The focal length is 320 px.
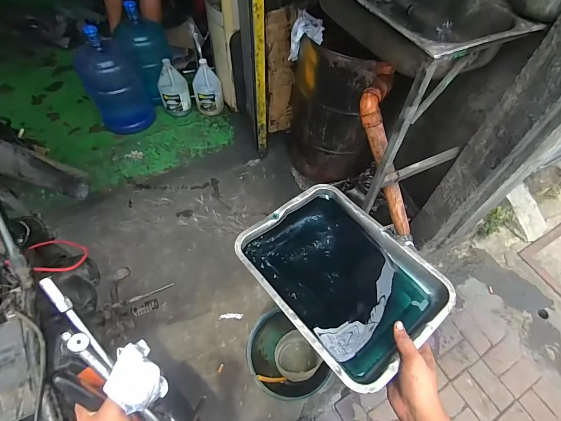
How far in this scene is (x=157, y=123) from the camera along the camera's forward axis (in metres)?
1.824

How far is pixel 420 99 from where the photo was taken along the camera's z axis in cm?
77.3

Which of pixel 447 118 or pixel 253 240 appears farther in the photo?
pixel 447 118

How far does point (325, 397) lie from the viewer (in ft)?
4.280

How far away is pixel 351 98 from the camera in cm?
127.2

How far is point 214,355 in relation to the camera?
4.414 feet

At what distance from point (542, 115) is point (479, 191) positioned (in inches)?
13.42

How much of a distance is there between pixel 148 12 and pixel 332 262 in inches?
80.27

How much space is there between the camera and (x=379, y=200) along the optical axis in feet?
5.040

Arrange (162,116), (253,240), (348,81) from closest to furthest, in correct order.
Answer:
(253,240) → (348,81) → (162,116)

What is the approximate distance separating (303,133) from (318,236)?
93.8 centimetres

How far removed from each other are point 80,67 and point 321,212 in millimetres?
1497

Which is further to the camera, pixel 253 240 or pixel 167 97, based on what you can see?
pixel 167 97

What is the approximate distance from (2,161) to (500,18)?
1500 mm

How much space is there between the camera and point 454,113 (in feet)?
4.167

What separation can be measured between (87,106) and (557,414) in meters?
2.890

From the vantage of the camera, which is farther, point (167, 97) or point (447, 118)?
point (167, 97)

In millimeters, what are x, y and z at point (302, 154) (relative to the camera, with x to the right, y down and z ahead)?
(117, -285, 1641)

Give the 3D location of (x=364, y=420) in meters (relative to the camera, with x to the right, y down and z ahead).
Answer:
(0.352, 0.874, 1.263)

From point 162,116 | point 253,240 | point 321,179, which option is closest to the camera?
point 253,240

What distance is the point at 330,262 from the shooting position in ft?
1.989

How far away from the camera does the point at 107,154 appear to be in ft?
5.506

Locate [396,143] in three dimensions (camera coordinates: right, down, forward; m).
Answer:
(0.336, -0.192, 0.898)
